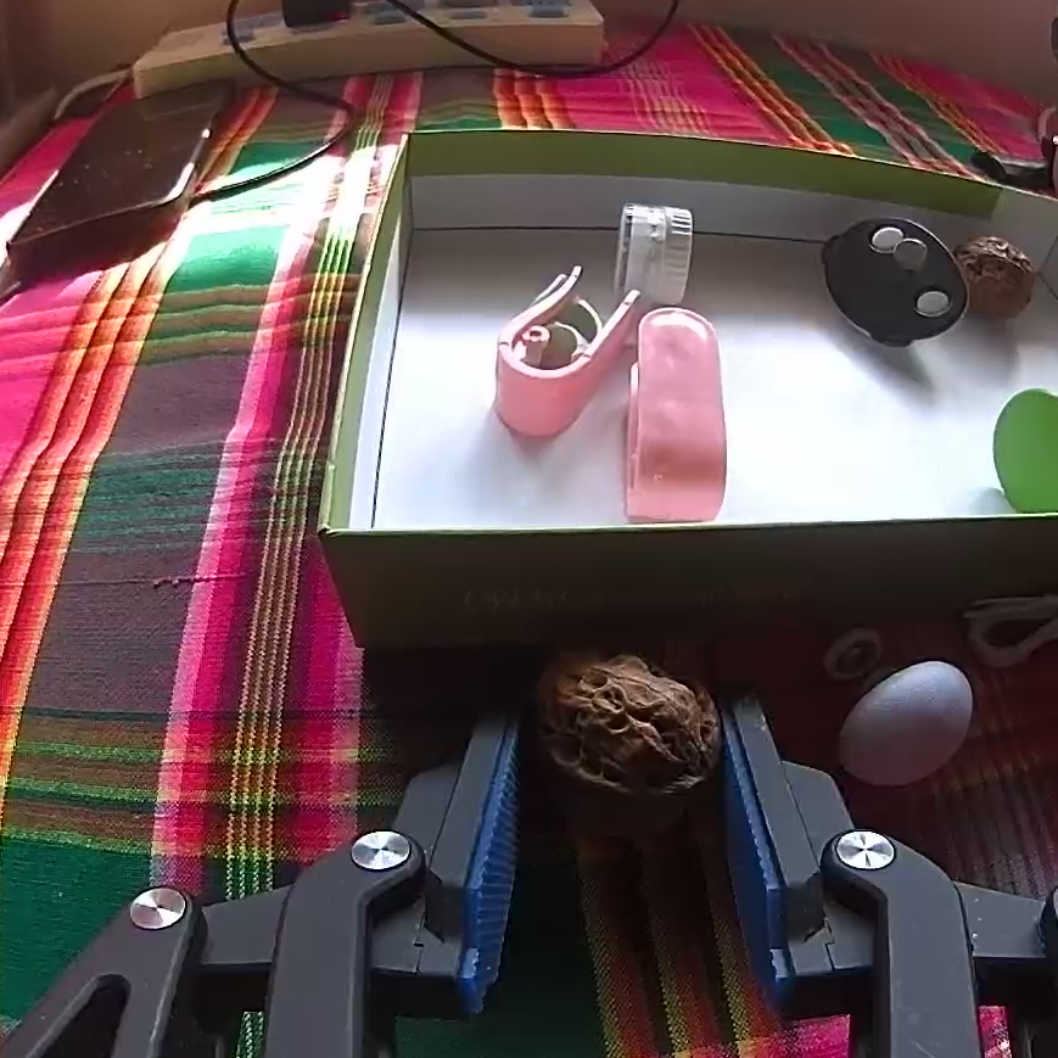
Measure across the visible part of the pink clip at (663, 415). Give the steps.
Actual size ≈ 1.9 cm
Endpoints: (628, 415), (723, 415)
Size in the image = 723 - 628 = 95 px
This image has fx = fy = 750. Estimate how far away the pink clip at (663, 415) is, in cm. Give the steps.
Depth = focal length * actual size / size in the image = 750 * 1.9 / 95 = 15.0 cm
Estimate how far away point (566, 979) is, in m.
0.102
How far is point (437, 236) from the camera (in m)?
0.214
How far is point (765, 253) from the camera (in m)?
0.227
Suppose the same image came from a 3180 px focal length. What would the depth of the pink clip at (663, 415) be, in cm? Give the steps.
Depth = focal length * actual size / size in the image = 3180 * 1.9 / 95 = 63.6 cm
